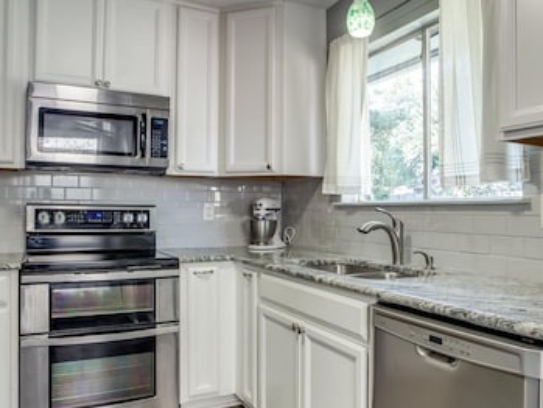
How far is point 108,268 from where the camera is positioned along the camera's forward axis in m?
2.37

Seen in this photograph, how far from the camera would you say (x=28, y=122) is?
2.42 m

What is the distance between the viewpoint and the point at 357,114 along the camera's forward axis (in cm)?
263

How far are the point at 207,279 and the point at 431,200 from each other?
1.28 m

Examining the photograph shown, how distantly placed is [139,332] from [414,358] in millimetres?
1560

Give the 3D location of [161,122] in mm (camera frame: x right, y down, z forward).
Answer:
(-634, -469, 2696)

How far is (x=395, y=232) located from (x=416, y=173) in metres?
0.35

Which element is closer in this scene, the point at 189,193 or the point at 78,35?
the point at 78,35

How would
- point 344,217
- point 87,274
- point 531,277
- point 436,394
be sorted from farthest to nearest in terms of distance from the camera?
point 344,217
point 87,274
point 531,277
point 436,394

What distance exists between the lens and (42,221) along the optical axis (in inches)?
103

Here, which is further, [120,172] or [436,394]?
[120,172]

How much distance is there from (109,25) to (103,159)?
779 mm

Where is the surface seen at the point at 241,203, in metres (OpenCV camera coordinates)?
(-0.21, -0.01, 3.34)

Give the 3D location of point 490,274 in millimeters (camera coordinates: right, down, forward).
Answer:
(867, 279, 1841)

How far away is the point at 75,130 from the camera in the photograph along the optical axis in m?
2.51

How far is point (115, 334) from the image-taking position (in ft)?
7.80

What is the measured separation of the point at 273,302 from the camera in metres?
2.27

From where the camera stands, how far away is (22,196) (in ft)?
8.97

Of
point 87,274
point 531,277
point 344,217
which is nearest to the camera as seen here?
point 531,277

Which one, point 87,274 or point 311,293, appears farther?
point 87,274

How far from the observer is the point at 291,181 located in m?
3.31

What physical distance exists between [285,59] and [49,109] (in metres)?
1.36

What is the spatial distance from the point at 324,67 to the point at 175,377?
2.03m
